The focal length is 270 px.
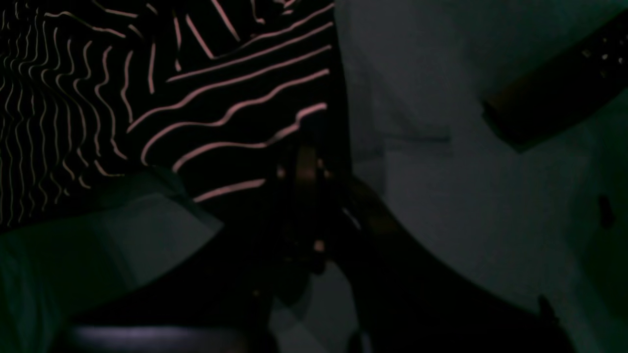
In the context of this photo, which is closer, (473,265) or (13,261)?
(473,265)

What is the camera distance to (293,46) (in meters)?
0.22

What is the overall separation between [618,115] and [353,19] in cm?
20.5

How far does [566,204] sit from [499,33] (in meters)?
0.14

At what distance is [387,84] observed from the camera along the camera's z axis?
21.8 centimetres

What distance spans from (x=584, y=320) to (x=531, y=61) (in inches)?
7.05

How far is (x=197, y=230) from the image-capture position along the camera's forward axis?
0.22 metres

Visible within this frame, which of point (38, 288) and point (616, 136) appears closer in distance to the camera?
point (616, 136)

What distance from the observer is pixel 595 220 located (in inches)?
6.80

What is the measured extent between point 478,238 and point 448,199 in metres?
0.03

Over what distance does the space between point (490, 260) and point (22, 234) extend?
1.355 ft

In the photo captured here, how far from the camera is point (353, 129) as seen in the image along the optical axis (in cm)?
21.5

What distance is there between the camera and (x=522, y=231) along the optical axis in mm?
180

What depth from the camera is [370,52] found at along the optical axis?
0.23m

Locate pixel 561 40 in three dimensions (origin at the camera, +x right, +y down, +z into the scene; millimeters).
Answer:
(183, -101, 196)

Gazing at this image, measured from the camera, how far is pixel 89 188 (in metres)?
0.24

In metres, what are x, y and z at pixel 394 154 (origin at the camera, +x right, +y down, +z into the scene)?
(0.062, -0.017, 0.207)

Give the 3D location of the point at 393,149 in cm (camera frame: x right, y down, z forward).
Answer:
(6.1, -2.1, 20.8)

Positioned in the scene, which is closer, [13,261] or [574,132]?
[574,132]

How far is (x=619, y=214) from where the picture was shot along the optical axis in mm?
170

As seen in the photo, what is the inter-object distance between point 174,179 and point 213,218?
0.05 meters
